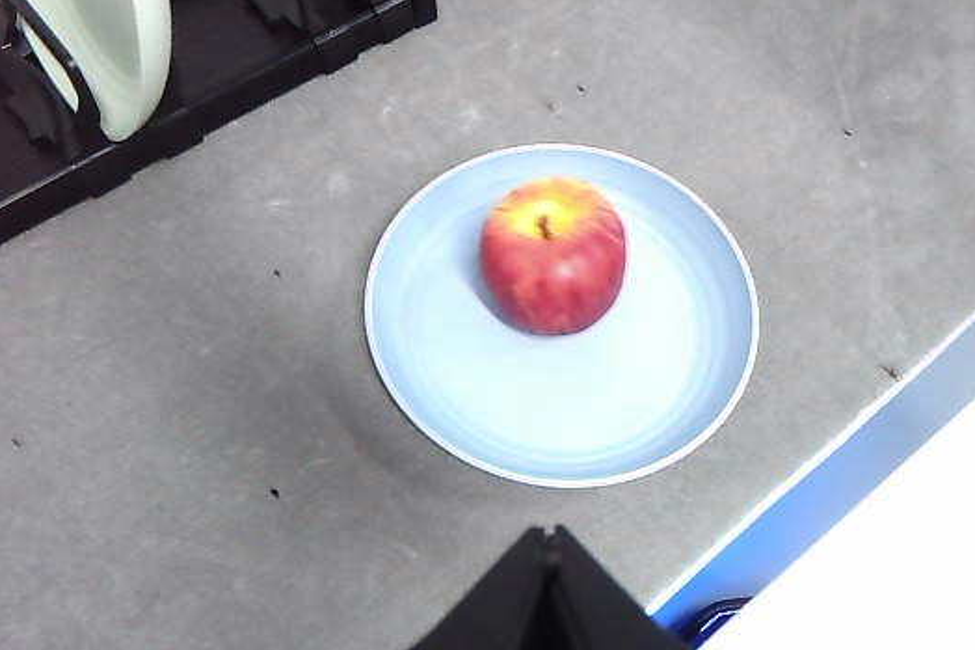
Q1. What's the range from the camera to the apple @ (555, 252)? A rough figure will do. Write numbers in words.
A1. Forty-one centimetres.

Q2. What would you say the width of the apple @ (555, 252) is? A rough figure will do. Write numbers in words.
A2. Seven centimetres.

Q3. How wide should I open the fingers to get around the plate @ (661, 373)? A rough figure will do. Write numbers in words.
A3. Twenty centimetres.

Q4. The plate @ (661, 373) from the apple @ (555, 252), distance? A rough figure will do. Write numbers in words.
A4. Eight centimetres.

